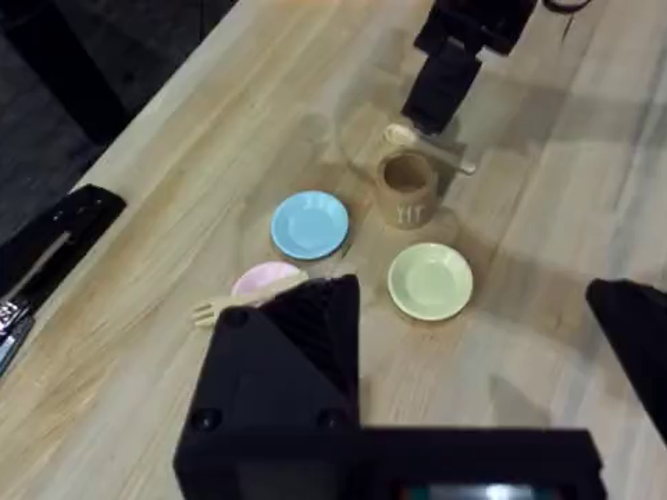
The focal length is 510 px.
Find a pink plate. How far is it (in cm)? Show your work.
Pixel: (270, 271)
Edge pixels: (233, 287), (289, 263)
Size in the image = √((289 - 233)² + (287 - 263)²) = 61 px
Real size ≈ 5.8 cm
Distance from the camera = focal length · real size / size in the image = 510 · 5.8 / 61 = 48.5 cm
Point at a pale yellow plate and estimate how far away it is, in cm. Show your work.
Pixel: (430, 271)
Edge pixels: (388, 281), (473, 281)
Size in the image = 473 - 388 = 85 px
Real size ≈ 8.0 cm
Distance from the camera = focal length · real size / size in the image = 510 · 8.0 / 85 = 48.0 cm
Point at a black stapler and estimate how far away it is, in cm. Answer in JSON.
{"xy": [7, 286], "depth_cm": 46.8}
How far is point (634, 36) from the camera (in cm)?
61.7
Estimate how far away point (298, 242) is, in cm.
51.4
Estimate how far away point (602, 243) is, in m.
0.50
